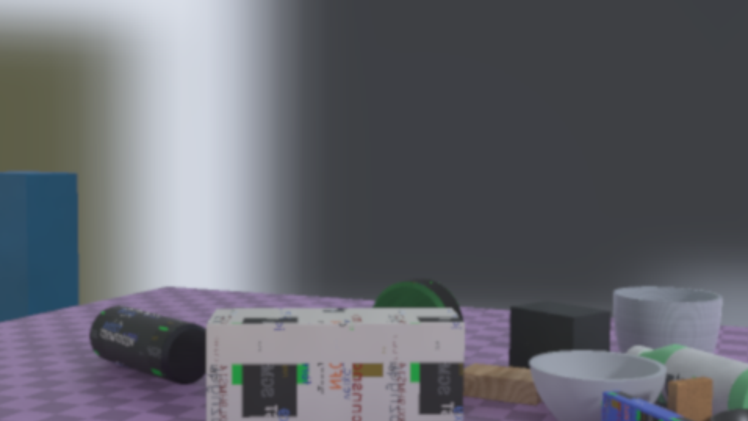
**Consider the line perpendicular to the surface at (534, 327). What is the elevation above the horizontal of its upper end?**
Approximately 0°

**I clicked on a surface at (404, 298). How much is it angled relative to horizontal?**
Approximately 90°

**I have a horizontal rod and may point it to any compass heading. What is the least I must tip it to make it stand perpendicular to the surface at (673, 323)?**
Approximately 3°

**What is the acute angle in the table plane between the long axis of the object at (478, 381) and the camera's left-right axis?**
Approximately 28°

